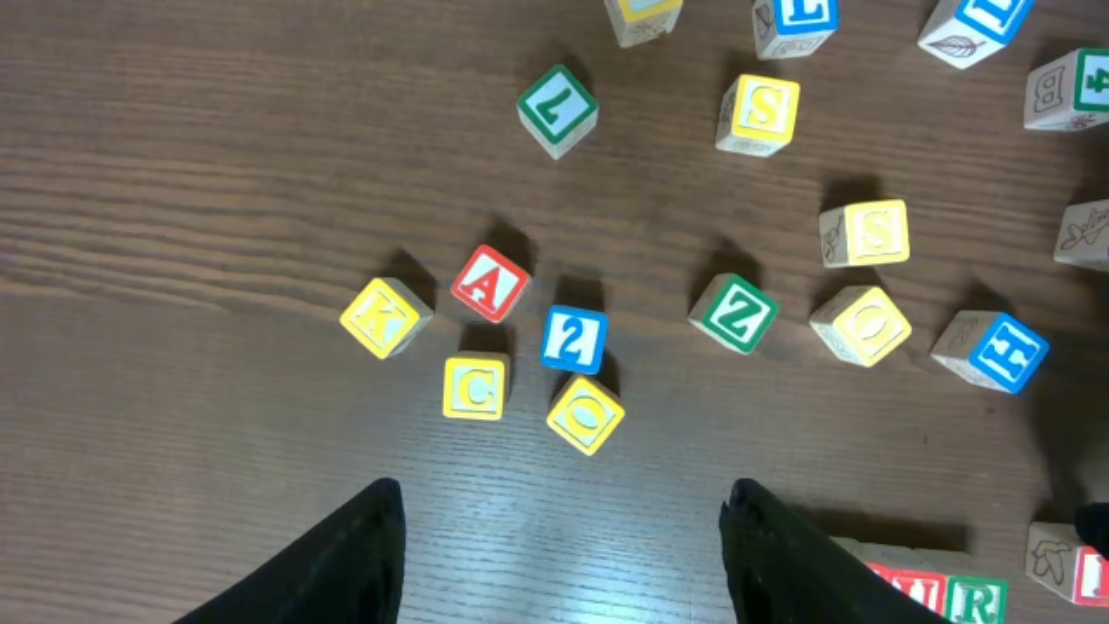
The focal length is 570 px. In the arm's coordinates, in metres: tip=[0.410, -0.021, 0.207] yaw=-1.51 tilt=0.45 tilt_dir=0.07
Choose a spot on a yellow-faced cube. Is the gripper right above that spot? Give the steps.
Yellow-faced cube: at (586, 409)
Spot straight below the gripper: (556, 371)
Error right in the picture ≈ 0.015 m
Error up in the picture ≈ -0.016 m
Picture right, in the arm's axes = (cos(yaw), sin(yaw)) = (cos(-1.51), sin(-1.51)) = (0.061, -0.998)
Picture up, in the arm's axes = (-sin(yaw), cos(yaw)) = (0.998, 0.061)
Move = error right · picture right + error up · picture up = 0.015 · (0.061, -0.998) + (-0.016) · (0.998, 0.061) = (-0.015, -0.016) m
Target = tip + move = (0.410, -0.021) + (-0.015, -0.016) = (0.395, -0.037) m
Distance to move = √((-0.015)² + (-0.016)²) = 0.022 m
Lined up (within 0.02 m)? 0.022 ≥ 0.02, so no
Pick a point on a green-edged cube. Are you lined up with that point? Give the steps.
Green-edged cube: at (733, 314)
Spot straight below the gripper: (556, 371)
Error right in the picture ≈ 0.086 m
Error up in the picture ≈ 0.033 m
Picture right, in the arm's axes = (cos(yaw), sin(yaw)) = (cos(-1.51), sin(-1.51)) = (0.061, -0.998)
Picture up, in the arm's axes = (-sin(yaw), cos(yaw)) = (0.998, 0.061)
Move = error right · picture right + error up · picture up = 0.086 · (0.061, -0.998) + 0.033 · (0.998, 0.061) = (0.038, -0.084) m
Target = tip + move = (0.410, -0.021) + (0.038, -0.084) = (0.448, -0.105) m
Distance to move = √(0.038² + (-0.084)²) = 0.092 m
Lined up (within 0.02 m)? 0.092 ≥ 0.02, so no
